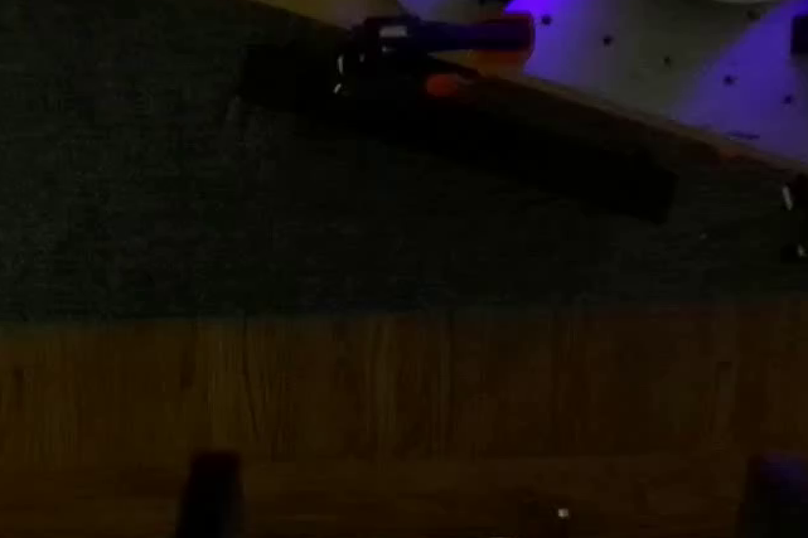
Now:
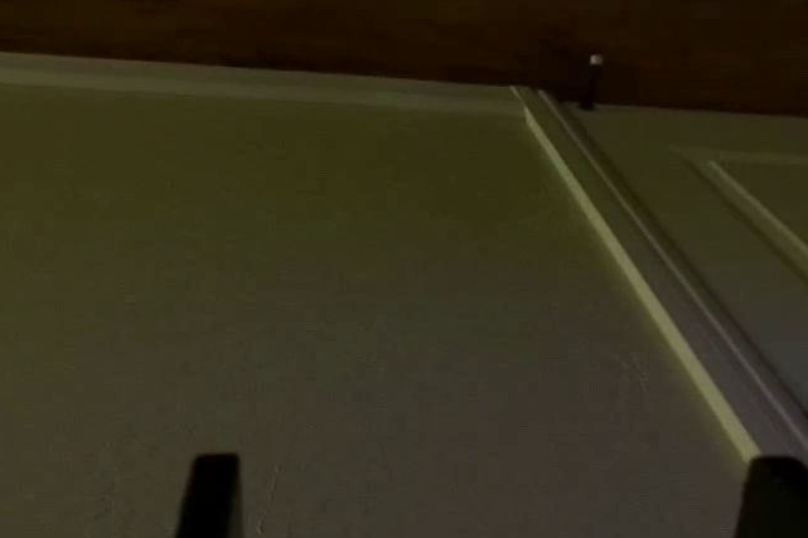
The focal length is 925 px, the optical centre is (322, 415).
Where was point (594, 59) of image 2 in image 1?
[561, 513]
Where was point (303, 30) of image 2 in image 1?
[300, 509]
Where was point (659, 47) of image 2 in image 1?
[616, 495]
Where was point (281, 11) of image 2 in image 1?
[279, 496]
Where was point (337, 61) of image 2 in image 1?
[332, 531]
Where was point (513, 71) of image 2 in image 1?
[491, 525]
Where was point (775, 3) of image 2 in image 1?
[708, 451]
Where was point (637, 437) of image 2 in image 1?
out of view
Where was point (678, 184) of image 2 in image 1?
out of view
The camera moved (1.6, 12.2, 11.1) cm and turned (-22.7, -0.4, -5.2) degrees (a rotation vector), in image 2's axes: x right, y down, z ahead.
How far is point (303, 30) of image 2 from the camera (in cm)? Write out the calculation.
Same point in image 1: (300, 509)
Lens distortion: small
With the camera's turn undone = (300, 509) rotated by (22.7, 0.4, 5.2) degrees = (314, 132)
Shift in y = 132 - 30 = 102 px
Pixels from centre = 132 - 415 = -283 px
Depth = (focal length × move down - pixels from centre × move ahead) / shift = (925 × 12.2 - (-283) × 11.1) / 102 = (11285 - (-3141.3)) / 102 = 14426.3 / 102 = 141.4 cm
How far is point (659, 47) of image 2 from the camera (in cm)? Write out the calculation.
Same point in image 1: (616, 495)
Lens distortion: small
With the camera's turn undone = (616, 495) rotated by (22.7, 0.4, 5.2) degrees = (644, 148)
Shift in y = 148 - 47 = 101 px
Pixels from centre = 148 - 415 = -267 px
Depth = (focal length × move down - pixels from centre × move ahead) / shift = (925 × 12.2 - (-267) × 11.1) / 101 = (11285 - (-2963.7)) / 101 = 14248.7 / 101 = 141.1 cm
